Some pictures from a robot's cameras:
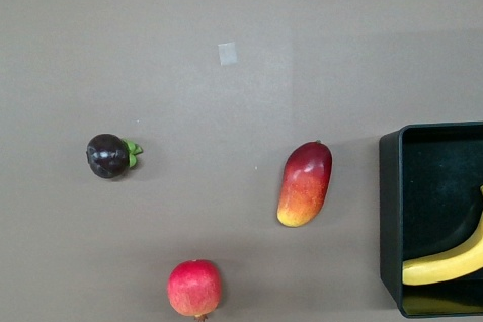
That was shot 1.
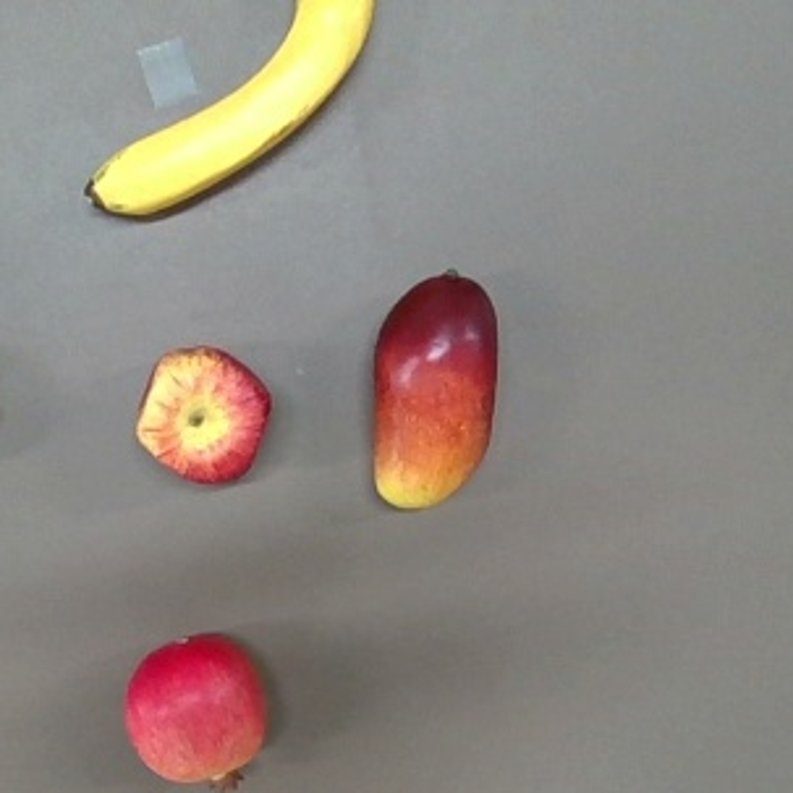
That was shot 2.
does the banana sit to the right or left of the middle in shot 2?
left
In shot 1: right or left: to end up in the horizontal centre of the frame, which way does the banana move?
left
